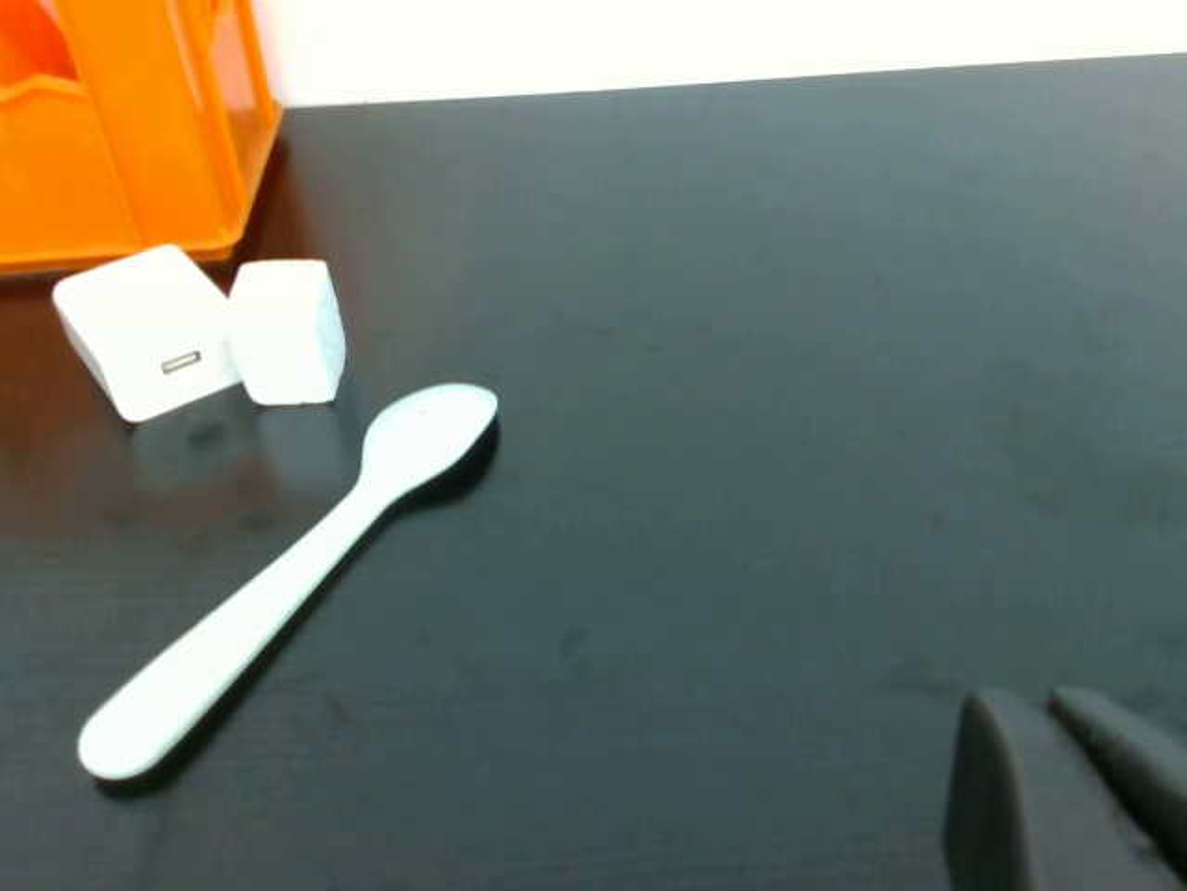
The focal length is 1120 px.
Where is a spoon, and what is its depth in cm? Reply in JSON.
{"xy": [427, 431], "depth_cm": 35.1}
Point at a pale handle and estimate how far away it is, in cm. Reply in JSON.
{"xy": [158, 706], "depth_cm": 27.7}
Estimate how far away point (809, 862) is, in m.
0.244
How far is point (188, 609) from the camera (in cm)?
30.7
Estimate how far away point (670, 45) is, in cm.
55.6
